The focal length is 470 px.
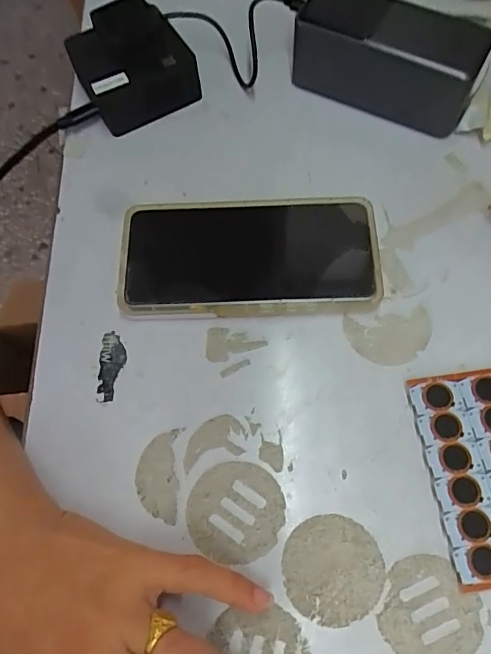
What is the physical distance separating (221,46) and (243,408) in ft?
0.972

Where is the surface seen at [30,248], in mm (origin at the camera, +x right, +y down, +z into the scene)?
(-578, -205, 1304)

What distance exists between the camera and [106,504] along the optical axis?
255 millimetres

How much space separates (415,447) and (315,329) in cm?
9.4

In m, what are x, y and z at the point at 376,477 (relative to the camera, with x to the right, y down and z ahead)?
(0.075, 0.086, 0.256)

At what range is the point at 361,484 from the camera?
254 millimetres

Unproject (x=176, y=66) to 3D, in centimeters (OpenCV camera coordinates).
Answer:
(-4.9, -18.4, 35.7)

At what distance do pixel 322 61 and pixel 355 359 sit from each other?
225 millimetres

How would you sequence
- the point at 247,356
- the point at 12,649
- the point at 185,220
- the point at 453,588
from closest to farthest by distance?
the point at 12,649 → the point at 453,588 → the point at 247,356 → the point at 185,220

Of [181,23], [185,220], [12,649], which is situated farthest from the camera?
[181,23]

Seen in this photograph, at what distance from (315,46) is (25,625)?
15.56 inches

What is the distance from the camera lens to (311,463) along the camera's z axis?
0.856 feet

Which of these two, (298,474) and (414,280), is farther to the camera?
(414,280)

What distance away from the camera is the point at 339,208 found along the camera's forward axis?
0.320 metres

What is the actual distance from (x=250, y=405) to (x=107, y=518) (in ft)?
0.336

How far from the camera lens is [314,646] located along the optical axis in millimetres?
220

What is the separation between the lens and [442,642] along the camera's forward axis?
218 mm

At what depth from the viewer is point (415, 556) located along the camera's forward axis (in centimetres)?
23.6

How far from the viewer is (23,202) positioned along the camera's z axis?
1.391m

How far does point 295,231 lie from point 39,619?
0.257 metres

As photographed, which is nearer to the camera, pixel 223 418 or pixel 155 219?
pixel 223 418

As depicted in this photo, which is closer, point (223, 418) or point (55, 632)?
point (55, 632)

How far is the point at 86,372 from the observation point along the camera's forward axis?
0.953 ft
